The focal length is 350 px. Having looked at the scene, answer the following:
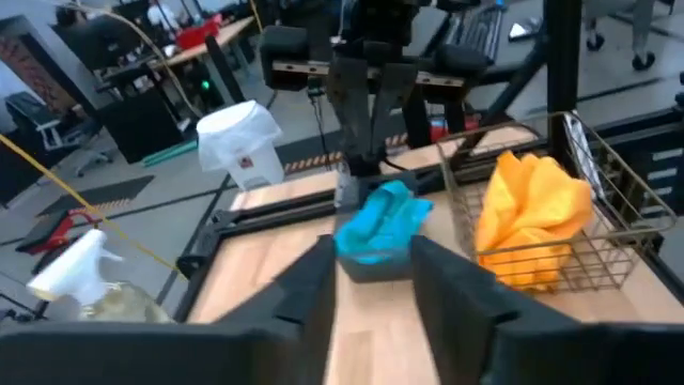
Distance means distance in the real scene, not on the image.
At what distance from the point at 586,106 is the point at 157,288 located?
3.173 m

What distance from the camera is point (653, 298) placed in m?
0.405

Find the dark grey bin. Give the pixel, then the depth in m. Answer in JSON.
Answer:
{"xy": [374, 265], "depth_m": 0.533}

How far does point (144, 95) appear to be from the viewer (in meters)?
4.243

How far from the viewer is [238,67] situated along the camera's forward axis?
5128 mm

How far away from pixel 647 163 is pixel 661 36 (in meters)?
3.157

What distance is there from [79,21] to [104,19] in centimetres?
42.2

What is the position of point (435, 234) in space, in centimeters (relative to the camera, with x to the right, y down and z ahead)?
(15.6, 6.7, 59.9)

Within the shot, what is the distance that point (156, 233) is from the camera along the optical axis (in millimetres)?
2926

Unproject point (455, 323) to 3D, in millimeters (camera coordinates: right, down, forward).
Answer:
(26, 29, 79)

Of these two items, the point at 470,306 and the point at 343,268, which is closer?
the point at 470,306

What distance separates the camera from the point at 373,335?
1.600 feet

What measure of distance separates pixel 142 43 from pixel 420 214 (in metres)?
5.107

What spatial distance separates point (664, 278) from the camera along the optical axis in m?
0.418

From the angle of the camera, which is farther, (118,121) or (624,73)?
(118,121)

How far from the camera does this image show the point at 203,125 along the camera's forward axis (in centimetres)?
253.5

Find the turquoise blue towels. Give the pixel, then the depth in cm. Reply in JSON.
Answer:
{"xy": [384, 217], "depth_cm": 57.5}

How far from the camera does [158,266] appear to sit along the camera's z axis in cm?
252.8

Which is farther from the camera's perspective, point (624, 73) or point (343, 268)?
point (624, 73)
